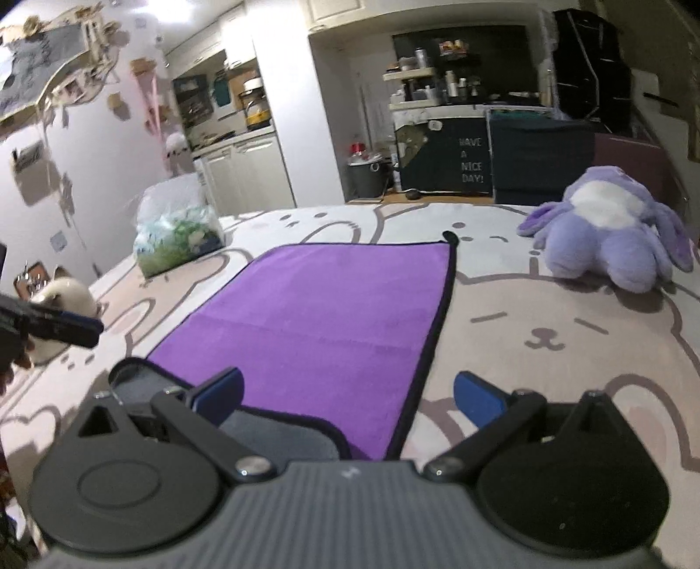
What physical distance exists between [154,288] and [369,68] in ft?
7.580

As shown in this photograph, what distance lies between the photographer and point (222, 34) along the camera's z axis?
176.5 centimetres

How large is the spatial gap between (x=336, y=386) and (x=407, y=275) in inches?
6.49

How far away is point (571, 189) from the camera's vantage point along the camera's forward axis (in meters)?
0.353

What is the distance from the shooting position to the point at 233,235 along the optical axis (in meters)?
0.626

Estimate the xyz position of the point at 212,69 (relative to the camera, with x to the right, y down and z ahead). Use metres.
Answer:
(-1.349, -2.234, 2.410)

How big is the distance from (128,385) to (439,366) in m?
0.303

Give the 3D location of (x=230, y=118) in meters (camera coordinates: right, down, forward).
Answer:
(-1.175, -1.761, 2.704)

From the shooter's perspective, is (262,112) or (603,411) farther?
(262,112)

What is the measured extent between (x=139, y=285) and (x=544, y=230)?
0.673 m

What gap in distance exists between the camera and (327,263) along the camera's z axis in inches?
16.49

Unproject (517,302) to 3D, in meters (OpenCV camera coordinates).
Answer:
(0.163, 0.005, 0.288)

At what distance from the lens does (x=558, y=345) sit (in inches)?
9.09

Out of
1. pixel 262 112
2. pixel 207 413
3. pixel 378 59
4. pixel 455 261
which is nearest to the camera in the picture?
pixel 207 413

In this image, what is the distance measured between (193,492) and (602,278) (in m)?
0.393

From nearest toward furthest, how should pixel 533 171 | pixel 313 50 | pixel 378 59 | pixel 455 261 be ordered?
1. pixel 455 261
2. pixel 533 171
3. pixel 313 50
4. pixel 378 59

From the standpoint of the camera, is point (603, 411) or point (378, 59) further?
point (378, 59)

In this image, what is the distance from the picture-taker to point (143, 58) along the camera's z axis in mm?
805

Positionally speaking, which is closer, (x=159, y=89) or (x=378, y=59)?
(x=159, y=89)

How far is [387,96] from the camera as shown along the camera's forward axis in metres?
2.094

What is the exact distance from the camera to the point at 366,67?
1998mm

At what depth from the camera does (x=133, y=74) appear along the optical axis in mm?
795

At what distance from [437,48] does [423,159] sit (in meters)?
0.792
